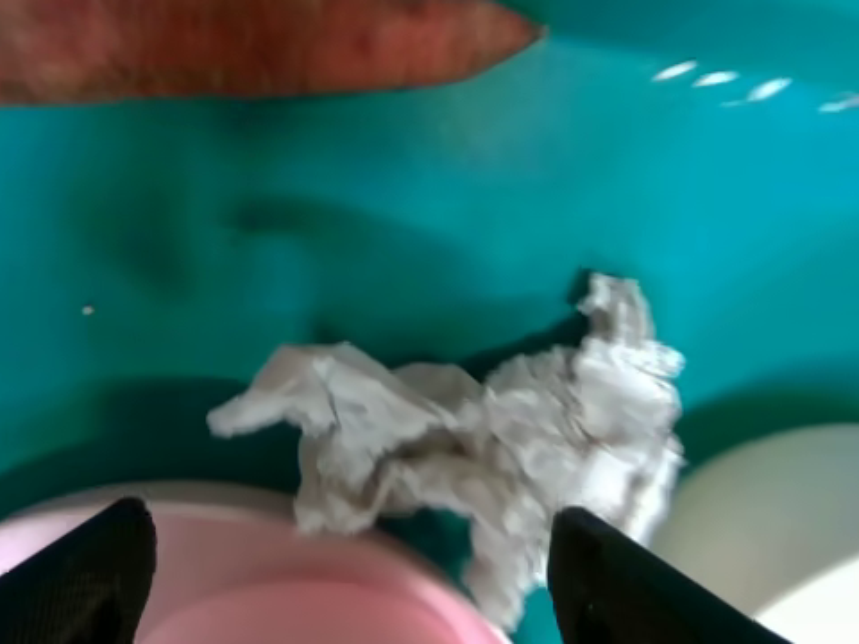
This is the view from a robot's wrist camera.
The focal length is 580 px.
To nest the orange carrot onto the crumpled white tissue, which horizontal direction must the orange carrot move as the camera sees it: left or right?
right
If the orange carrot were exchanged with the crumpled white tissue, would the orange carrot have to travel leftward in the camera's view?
no
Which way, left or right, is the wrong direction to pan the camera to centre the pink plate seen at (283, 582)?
right
